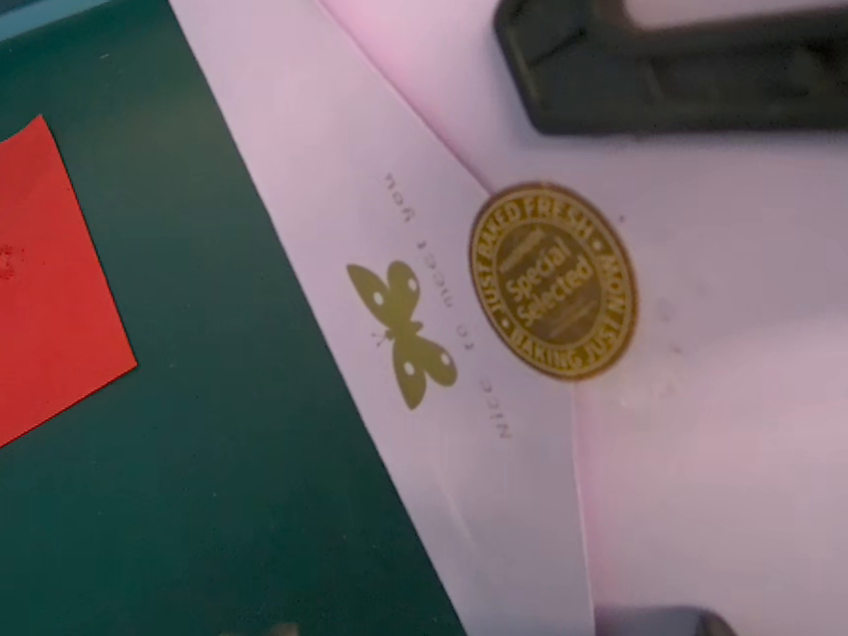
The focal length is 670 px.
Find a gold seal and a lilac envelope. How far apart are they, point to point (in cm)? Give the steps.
Gold seal: at (553, 281), depth ≈ 9.3 cm
Lilac envelope: at (844, 377), depth ≈ 7.4 cm
Difference in the image plane ≈ 3.2 cm
Depth difference = 9.3 - 7.4 = 1.9 cm
Straight-line distance = √(difference in the image plane² + depth difference²) = √(3.2² + 1.9²) = 3.7 cm
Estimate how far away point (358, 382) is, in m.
0.127
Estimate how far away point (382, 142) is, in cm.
10.7
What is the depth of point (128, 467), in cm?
32.4
